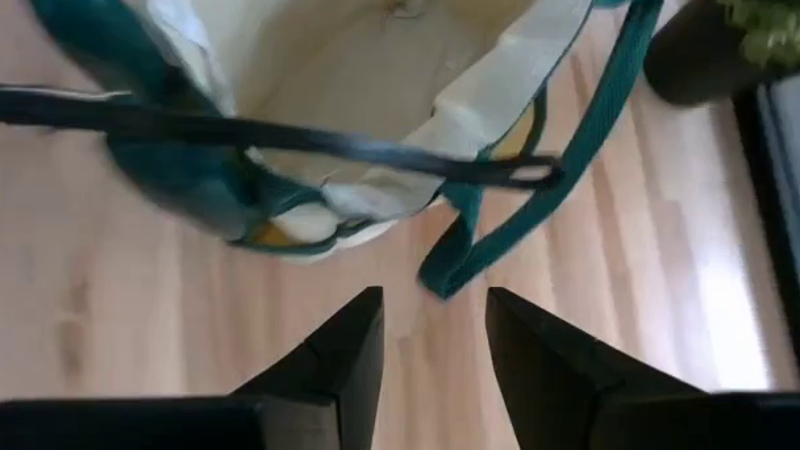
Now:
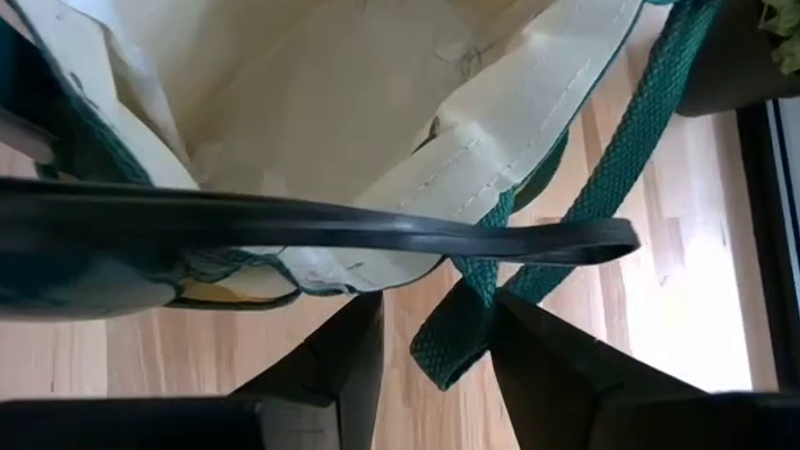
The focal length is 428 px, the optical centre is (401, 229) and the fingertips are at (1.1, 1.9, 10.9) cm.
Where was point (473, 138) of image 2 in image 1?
[460, 116]
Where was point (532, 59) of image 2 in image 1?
[506, 57]
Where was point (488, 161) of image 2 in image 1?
[472, 130]
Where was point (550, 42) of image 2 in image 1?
[520, 42]
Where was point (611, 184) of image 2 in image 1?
[582, 150]
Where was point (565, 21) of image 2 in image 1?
[530, 26]
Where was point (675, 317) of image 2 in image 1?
[681, 291]
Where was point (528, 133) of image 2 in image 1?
[500, 109]
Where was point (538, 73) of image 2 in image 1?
[510, 66]
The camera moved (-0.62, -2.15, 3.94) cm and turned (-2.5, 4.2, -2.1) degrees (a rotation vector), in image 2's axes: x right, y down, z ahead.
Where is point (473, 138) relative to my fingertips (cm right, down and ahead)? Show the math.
Same point in image 1: (460, 116)
Lens distortion: small
Corrected for the turn = (460, 116) rotated by (2.5, -4.2, 2.1) degrees = (433, 98)
Shift in x = 433 − 473 = -40 px
Pixels from centre = 433 − 401 = 32 px
Depth = (focal length × move right − pixels from centre × move ahead) / shift = (428 × (-0.62) − 32 × 3.94) / (-40) = (-265.36 − 126.08) / (-40) = -391.44 / (-40) = 9.8 cm
Right of the camera = (x − centre x) × depth / focal length = (473 − 401) × 9.8 / 428 = 1.6 cm
Down from the camera = (y − centre y) × depth / focal length = (138 − 229) × 9.8 / 428 = -2.1 cm
From the fingertips = (right, down, depth) − fingertips = (1.6, -2.1, 9.8) − (1.1, 1.9, 10.9) = (0.5, -4.0, -1.1) cm
Between the fingers? no
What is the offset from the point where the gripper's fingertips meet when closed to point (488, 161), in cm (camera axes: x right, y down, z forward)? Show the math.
Same point in image 1: (472, 130)
Lens distortion: small
Corrected for the turn = (472, 130) rotated by (2.5, -4.2, 2.1) degrees = (445, 113)
Shift in y = 113 − 161 = -48 px
Pixels from centre = 113 − 229 = -116 px
Depth = (focal length × move down − pixels from centre × move ahead) / shift = (428 × (-2.15) − (-116) × 3.94) / (-48) = (-920.2 − (-457.04)) / (-48) = -463.16 / (-48) = 9.6 cm
Right of the camera = (x − centre x) × depth / focal length = (488 − 401) × 9.6 / 428 = 2.0 cm
Down from the camera = (y − centre y) × depth / focal length = (161 − 229) × 9.6 / 428 = -1.5 cm
From the fingertips = (right, down, depth) − fingertips = (2.0, -1.5, 9.6) − (1.1, 1.9, 10.9) = (0.9, -3.4, -1.3) cm
Between the fingers? no
